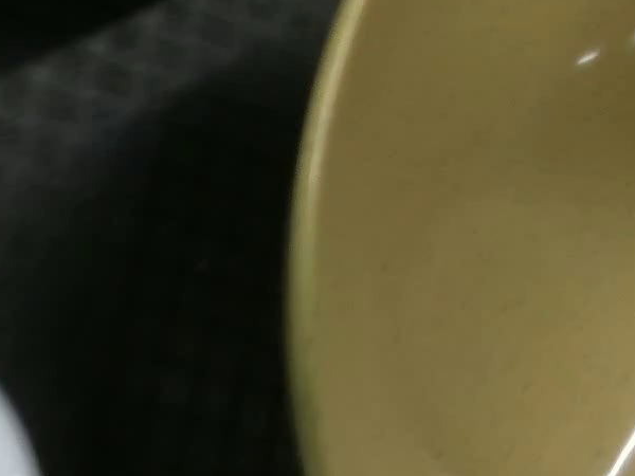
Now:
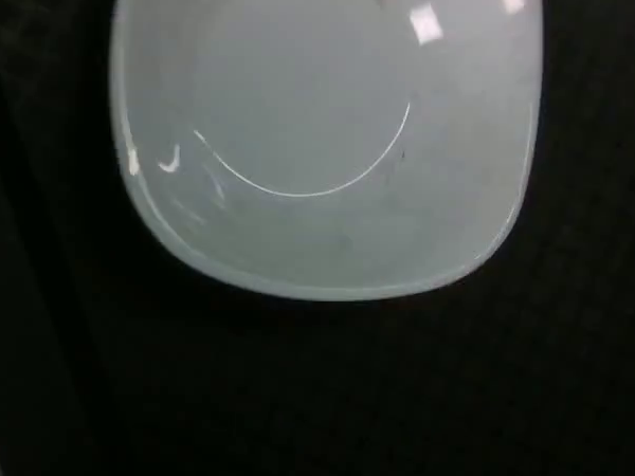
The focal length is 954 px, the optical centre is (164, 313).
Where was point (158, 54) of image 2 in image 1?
out of view
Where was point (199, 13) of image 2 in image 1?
out of view
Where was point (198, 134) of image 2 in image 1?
out of view
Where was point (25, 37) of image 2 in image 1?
out of view
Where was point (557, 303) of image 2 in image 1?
out of view
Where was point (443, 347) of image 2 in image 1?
out of view
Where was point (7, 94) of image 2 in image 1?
out of view
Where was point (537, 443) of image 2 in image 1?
out of view
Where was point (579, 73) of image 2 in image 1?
out of view
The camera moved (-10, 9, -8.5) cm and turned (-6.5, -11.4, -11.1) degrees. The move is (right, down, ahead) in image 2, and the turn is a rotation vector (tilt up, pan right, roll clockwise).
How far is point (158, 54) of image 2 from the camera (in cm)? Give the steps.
In image 1: out of view, so can't triangulate
Depth by eye ≈ 25.4 cm
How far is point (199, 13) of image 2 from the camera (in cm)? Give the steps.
In image 1: out of view, so can't triangulate
Depth by eye ≈ 25.8 cm
